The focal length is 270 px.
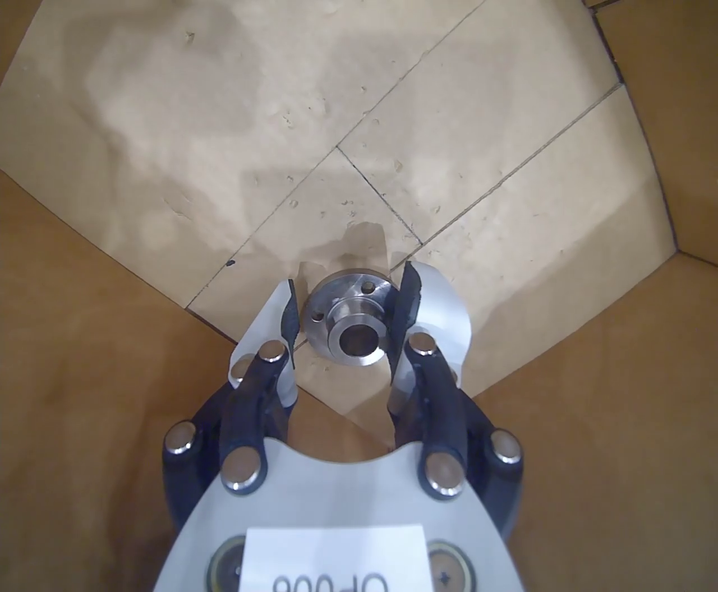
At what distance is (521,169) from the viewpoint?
117 mm

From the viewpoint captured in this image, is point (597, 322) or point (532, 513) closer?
point (532, 513)

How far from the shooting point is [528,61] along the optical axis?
9.8 centimetres

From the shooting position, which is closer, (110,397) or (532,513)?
(110,397)

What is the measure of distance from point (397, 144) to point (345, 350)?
0.09 m

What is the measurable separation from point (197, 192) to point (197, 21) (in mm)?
61

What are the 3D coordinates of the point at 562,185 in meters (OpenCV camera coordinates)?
(0.102, -0.048, 0.121)

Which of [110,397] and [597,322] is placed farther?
[597,322]

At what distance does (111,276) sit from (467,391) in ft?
0.69

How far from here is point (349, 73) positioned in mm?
99

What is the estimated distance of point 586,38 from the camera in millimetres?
94

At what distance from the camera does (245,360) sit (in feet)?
0.29

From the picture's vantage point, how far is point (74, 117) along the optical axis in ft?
0.32

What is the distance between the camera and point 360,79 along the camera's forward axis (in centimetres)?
10.0

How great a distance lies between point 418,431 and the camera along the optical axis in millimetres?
69

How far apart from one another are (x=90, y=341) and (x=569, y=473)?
218 millimetres

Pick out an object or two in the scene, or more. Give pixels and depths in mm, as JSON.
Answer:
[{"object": "metal flange", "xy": [348, 322], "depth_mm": 122}]

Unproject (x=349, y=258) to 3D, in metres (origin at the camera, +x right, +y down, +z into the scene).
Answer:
(0.000, -0.014, 0.132)
